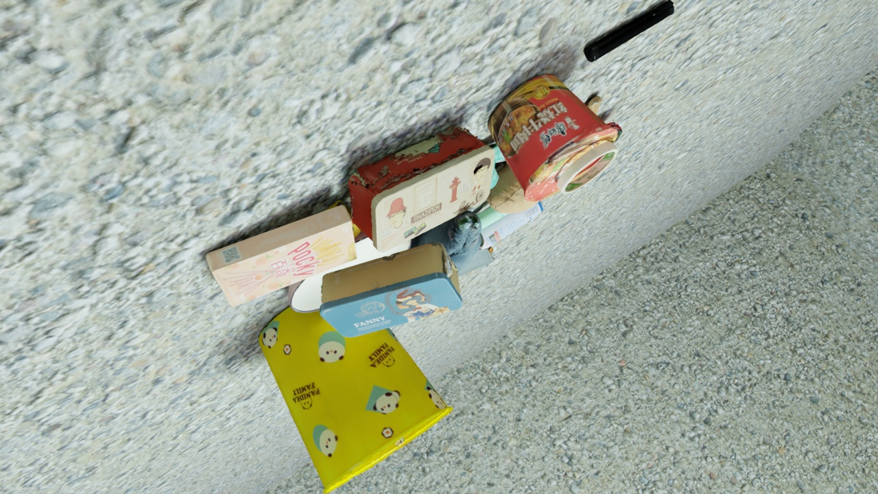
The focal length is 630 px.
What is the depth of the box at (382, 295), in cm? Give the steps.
Endpoints: (319, 309), (457, 271)
True span ≈ 18.0 cm
Span in pixels = √((457 - 319)² + (309 - 271)²) = 143 px
Distance from the camera = focal length · true span / span in pixels = 630 · 18.0 / 143 = 79.3 cm
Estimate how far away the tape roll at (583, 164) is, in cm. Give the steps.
Endpoints: (558, 188), (615, 145)
True span ≈ 9.0 cm
Span in pixels = √((615 - 558)² + (188 - 145)²) = 71 px
Distance from the camera = focal length · true span / span in pixels = 630 · 9.0 / 71 = 79.9 cm
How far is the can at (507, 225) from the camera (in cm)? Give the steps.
Endpoints: (481, 247), (542, 206)
True span ≈ 13.1 cm
Span in pixels = √((542 - 481)² + (247 - 206)²) = 73 px
Distance from the camera = focal length · true span / span in pixels = 630 · 13.1 / 73 = 113.1 cm
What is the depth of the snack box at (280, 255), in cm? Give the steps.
Endpoints: (216, 281), (353, 231)
True span ≈ 16.4 cm
Span in pixels = √((353 - 216)² + (281 - 231)²) = 146 px
Distance from the camera = focal length · true span / span in pixels = 630 · 16.4 / 146 = 70.8 cm
